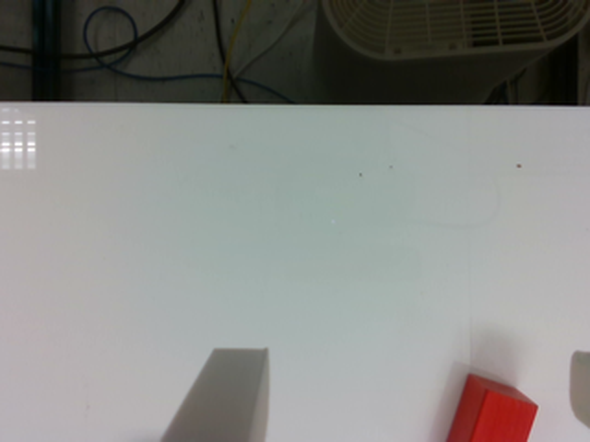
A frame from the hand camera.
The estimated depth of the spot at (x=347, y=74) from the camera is 89.6 cm.
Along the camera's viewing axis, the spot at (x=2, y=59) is 123.6 cm out.
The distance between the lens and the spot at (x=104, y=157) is 31.1 cm.
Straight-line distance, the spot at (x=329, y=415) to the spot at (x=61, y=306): 15.8 cm.
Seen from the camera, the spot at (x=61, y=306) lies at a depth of 31.2 cm.
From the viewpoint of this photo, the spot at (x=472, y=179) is 31.2 cm away.
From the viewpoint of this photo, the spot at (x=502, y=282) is 31.2 cm away.
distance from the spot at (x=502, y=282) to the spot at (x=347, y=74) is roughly 64.2 cm
